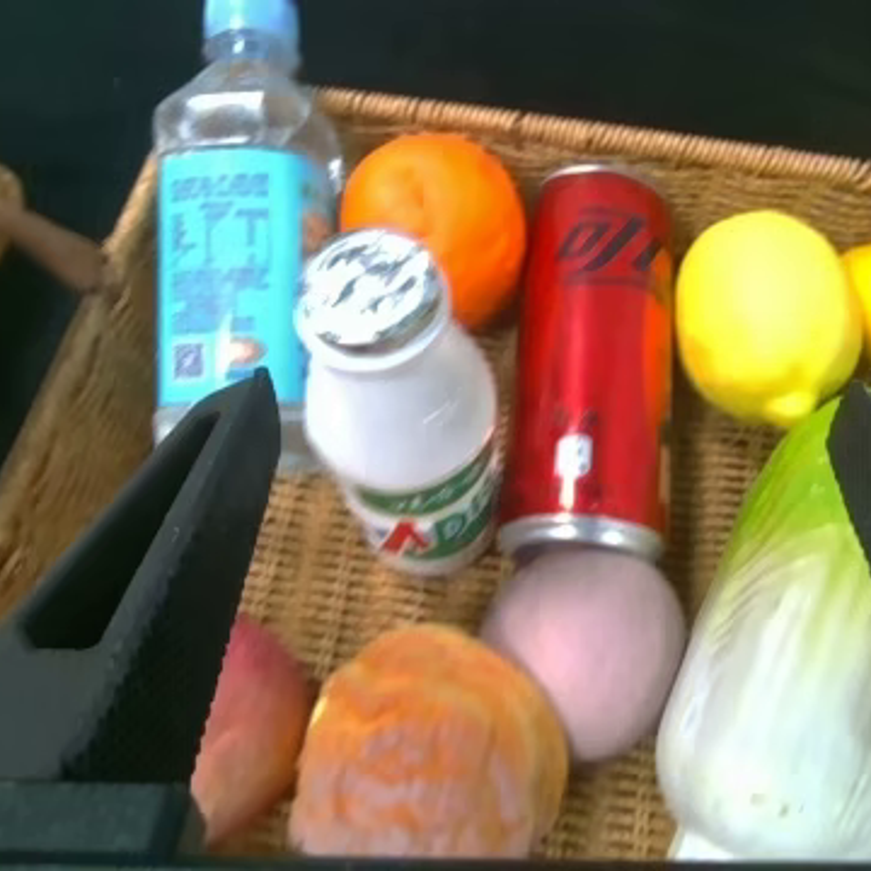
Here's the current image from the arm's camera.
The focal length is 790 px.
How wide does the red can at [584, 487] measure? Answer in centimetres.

5.3 cm

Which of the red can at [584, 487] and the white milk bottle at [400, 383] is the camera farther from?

The red can

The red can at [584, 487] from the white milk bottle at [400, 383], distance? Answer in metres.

0.089 m

